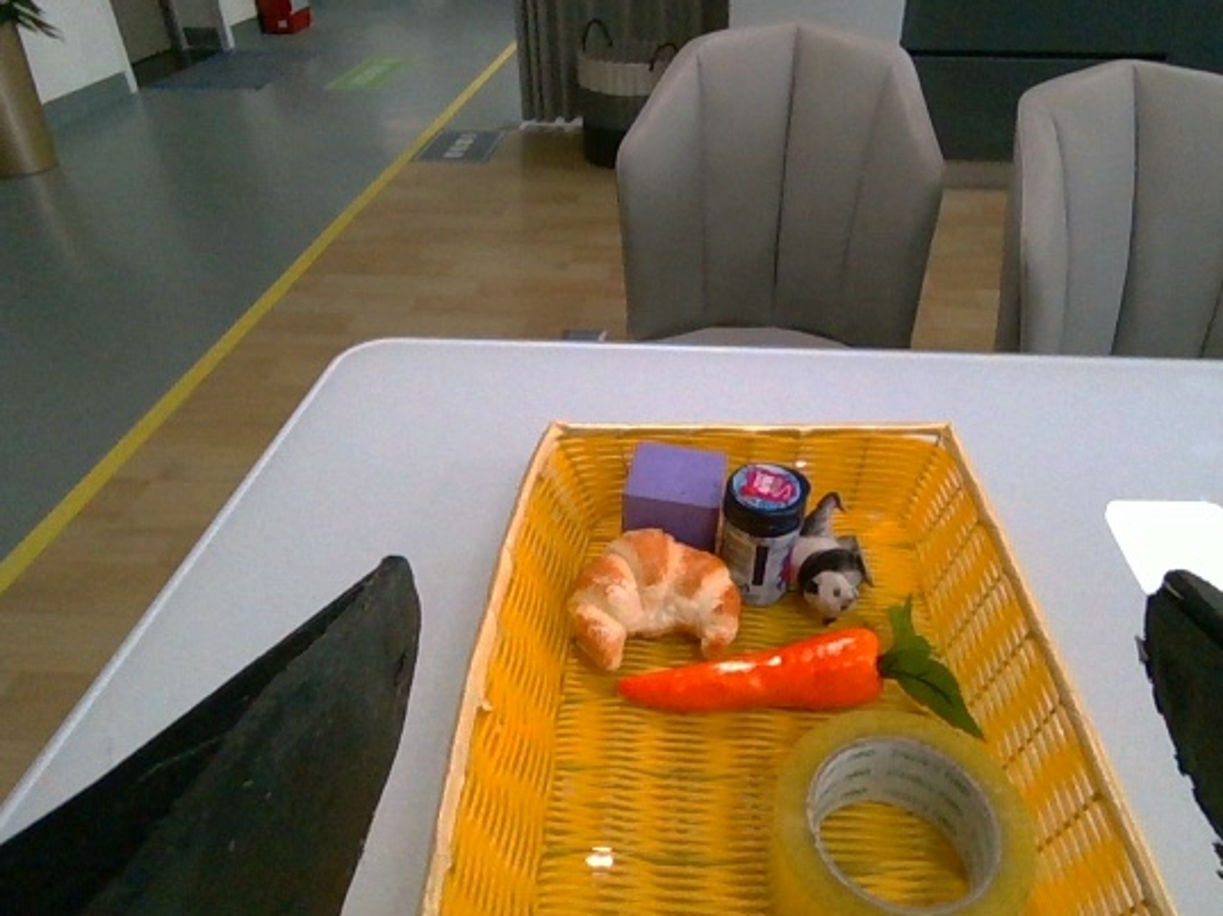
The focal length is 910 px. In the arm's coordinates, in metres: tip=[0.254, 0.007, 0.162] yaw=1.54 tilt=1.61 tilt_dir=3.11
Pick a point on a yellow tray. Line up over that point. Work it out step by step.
Yellow tray: pixel (513, 759)
Spot straight below the gripper: below the picture
Gap right in the picture ≈ -0.084 m
Gap up in the picture ≈ 0.213 m
Picture right, in the arm's axes = (cos(yaw), sin(yaw)) = (cos(1.54), sin(1.54)) = (0.031, 1.000)
Picture up, in the arm's axes = (-sin(yaw), cos(yaw)) = (-1.000, 0.031)
Move = gap right * picture right + gap up * picture up = -0.084 * (0.031, 1.000) + 0.213 * (-1.000, 0.031) = (-0.216, -0.077) m
Goal = tip + move = (0.254, 0.007) + (-0.216, -0.077) = (0.038, -0.070) m
Distance to move = sqrt((-0.216)^2 + (-0.077)^2) = 0.229 m
Lined up already (within 0.02 m)? 0.229 >= 0.02, so no
